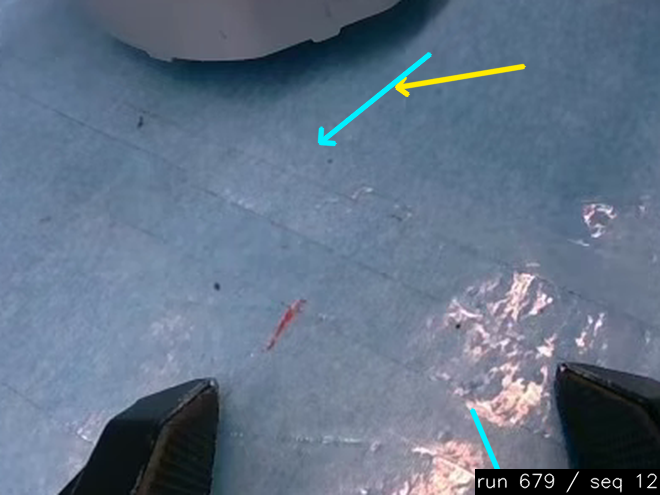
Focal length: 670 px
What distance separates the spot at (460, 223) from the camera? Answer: 11.9cm, roughly.
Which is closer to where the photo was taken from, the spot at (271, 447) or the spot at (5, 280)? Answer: The spot at (271, 447) is nearer the lens.
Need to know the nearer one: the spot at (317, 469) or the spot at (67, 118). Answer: The spot at (317, 469) is closer to the camera.
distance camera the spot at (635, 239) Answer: About 11.3cm from the camera.
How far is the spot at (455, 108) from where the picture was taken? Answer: Close to 13.2cm.
